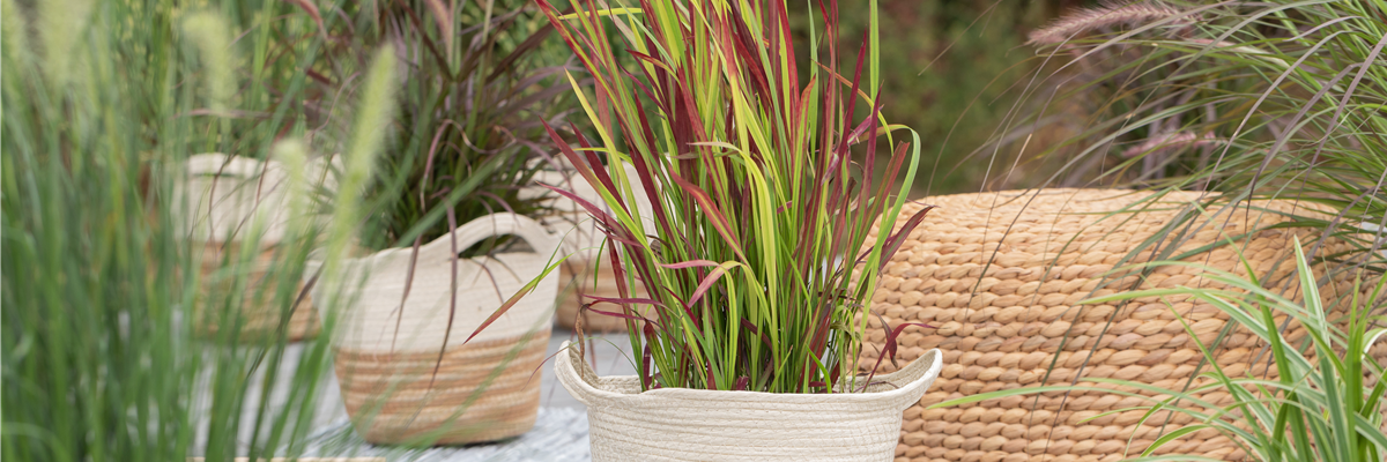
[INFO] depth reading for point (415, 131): 5.1 ft
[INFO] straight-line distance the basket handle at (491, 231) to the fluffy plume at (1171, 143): 2.8 ft
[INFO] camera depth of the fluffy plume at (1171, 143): 3.9 ft
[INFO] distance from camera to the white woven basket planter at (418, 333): 4.9 ft
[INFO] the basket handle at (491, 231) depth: 4.9 ft
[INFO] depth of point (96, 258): 2.1 ft
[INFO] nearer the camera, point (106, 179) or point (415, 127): point (106, 179)
